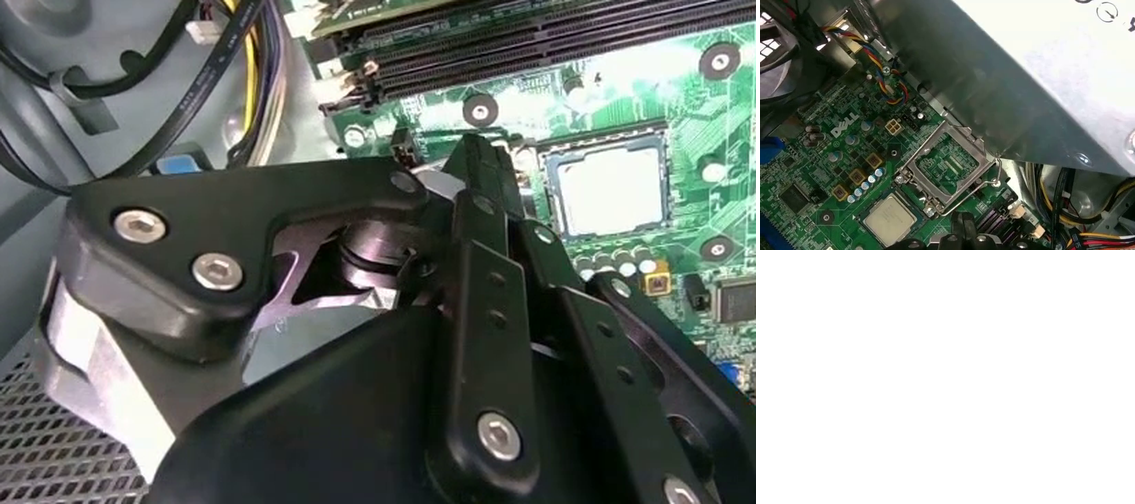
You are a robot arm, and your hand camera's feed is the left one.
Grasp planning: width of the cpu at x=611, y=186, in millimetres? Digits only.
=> 38
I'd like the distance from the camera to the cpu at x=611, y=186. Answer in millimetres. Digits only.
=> 186
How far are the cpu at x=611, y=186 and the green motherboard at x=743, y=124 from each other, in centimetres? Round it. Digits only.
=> 5
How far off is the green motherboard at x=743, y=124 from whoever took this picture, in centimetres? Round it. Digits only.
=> 18
